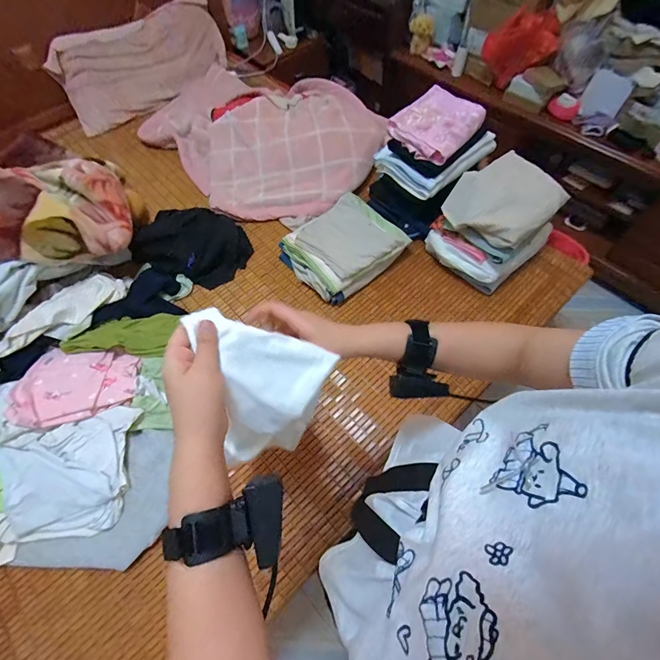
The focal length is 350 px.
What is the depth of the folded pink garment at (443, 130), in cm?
103.3
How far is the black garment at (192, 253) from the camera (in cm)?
112.6
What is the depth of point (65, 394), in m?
0.84
